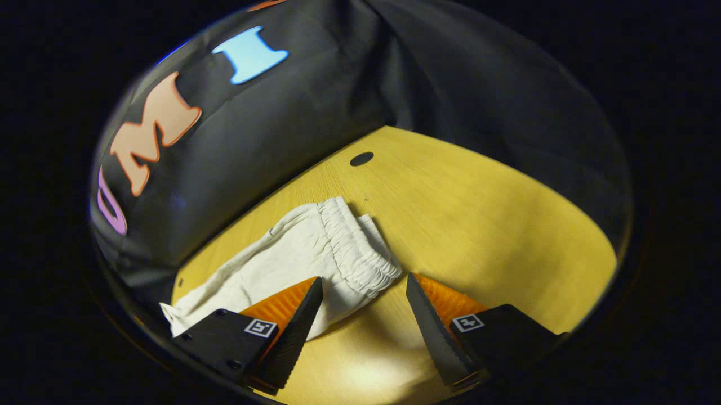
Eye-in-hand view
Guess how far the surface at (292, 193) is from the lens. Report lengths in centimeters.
Around 39.6 centimeters.
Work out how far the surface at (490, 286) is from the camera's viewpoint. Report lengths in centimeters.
Around 10.4 centimeters.
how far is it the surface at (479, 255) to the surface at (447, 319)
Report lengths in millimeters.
It comes to 85 millimeters.
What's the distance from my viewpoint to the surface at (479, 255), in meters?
0.129 meters from the camera.
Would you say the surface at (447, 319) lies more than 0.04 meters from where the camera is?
yes
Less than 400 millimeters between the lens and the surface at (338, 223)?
yes
